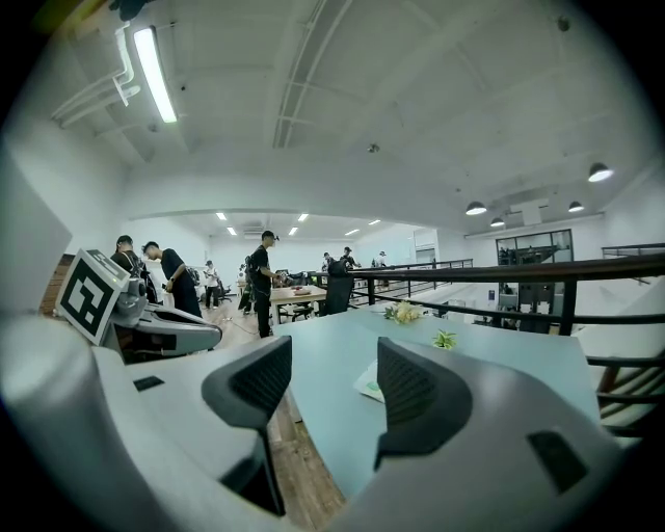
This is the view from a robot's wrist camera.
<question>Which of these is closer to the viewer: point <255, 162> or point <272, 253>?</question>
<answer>It's point <255, 162>.</answer>
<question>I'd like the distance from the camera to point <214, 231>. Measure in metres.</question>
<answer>I'd say 5.27 meters.</answer>
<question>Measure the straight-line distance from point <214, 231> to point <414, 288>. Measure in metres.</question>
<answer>Around 7.48 meters.</answer>
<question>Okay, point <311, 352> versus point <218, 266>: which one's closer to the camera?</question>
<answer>That would be point <311, 352>.</answer>
